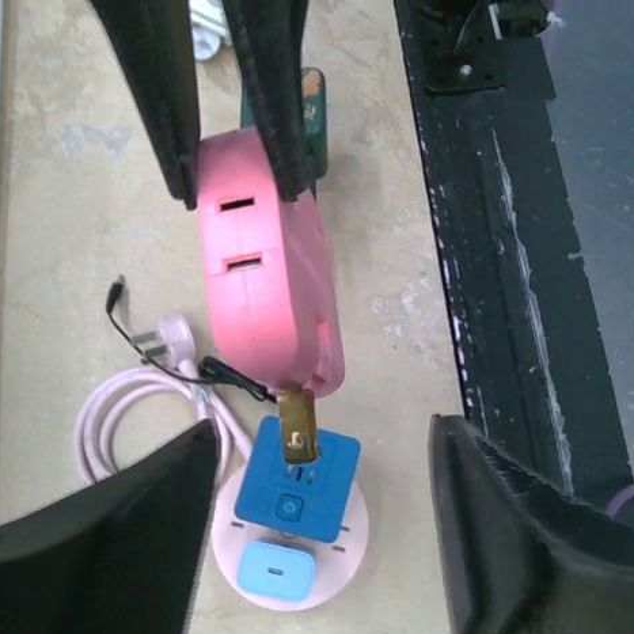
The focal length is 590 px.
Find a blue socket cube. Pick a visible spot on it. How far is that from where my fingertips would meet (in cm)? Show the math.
Where the fingertips would meet: at (333, 426), depth ≈ 14.8 cm
Blue socket cube: at (296, 482), depth ≈ 32.2 cm
Ahead = object depth - fingertip depth = 32.2 - 14.8 = 17.4 cm
Right of the fingertips ≈ -3.0 cm
Down from the fingertips ≈ 6.0 cm
Distance = √(ahead² + right² + down²) = √(17.4² + (-3.0)² + 6.0²) = 18.6 cm
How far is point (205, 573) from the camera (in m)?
0.39
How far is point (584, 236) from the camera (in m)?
0.47
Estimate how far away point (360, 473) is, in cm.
41.2
